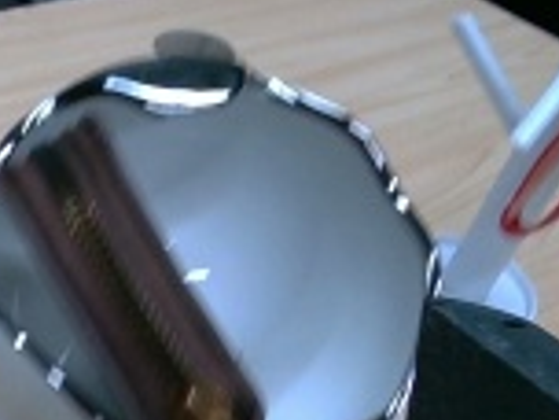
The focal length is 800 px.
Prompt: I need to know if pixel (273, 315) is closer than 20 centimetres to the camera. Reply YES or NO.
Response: NO

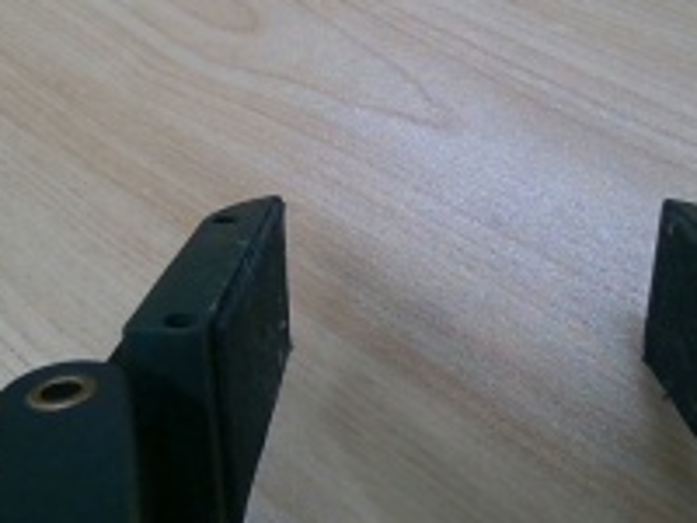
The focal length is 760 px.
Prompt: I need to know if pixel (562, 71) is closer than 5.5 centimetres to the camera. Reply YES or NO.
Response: NO

